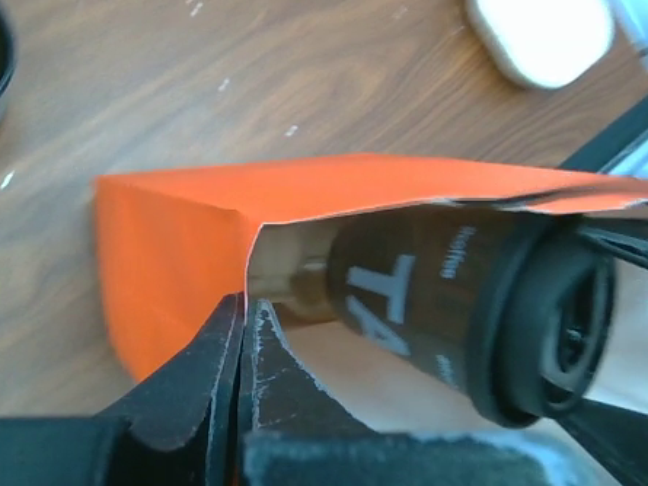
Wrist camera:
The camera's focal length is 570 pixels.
How far away does the surface at x=508, y=479 sit from the point where this was shot in m? Answer in JSON.
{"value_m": 0.033}
Tell me how far into the scene the surface at x=460, y=25 sits, measured from the camera. [m] Answer in JSON.
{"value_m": 0.547}
camera to the surface at x=570, y=373 distance pls
[m] Answer in JSON.
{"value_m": 0.218}
Looking at this photo, is the surface at x=18, y=165 or the surface at x=417, y=259 farther from where the picture was taken? Answer in JSON.
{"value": "surface at x=18, y=165"}
Which is more close to camera, the surface at x=48, y=188 or the surface at x=372, y=371? Answer in JSON.
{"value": "surface at x=48, y=188"}
What is the true 3D distance from the surface at x=417, y=259 to the surface at x=570, y=373 in m? Answer in JSON.
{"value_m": 0.069}
